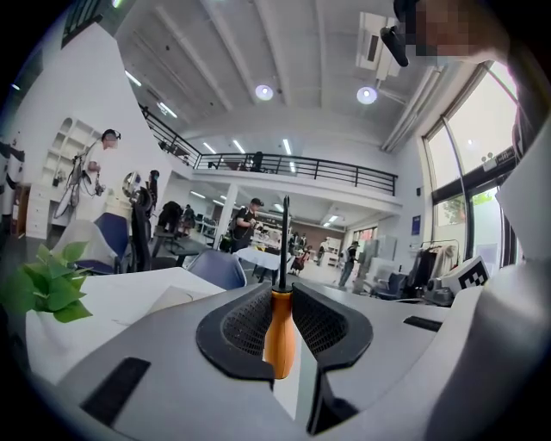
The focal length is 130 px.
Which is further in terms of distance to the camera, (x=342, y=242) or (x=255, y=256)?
(x=342, y=242)

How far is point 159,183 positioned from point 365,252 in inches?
244.62

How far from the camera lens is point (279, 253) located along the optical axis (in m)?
2.02

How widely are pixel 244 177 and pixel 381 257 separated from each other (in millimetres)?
4651

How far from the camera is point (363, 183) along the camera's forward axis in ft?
11.17

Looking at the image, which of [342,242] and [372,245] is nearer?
[372,245]

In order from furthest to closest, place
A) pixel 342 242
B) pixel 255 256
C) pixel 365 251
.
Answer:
pixel 342 242 > pixel 365 251 > pixel 255 256

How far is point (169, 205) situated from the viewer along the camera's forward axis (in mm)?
2331

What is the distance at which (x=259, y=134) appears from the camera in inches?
191.62

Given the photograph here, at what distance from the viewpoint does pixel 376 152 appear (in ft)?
11.44

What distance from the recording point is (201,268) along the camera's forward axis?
81.1 cm

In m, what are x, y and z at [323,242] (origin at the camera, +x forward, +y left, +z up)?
(5.073, -1.845, -0.909)

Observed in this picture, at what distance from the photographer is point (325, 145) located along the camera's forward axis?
12.856 ft

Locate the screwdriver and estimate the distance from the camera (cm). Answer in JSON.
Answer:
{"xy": [277, 337], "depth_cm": 8.5}

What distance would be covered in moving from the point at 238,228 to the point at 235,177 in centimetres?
241.4

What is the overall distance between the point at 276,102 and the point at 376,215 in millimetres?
5674

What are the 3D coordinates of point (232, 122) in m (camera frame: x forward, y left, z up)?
(4.514, 1.897, 4.053)

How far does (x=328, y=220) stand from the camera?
16.520 ft
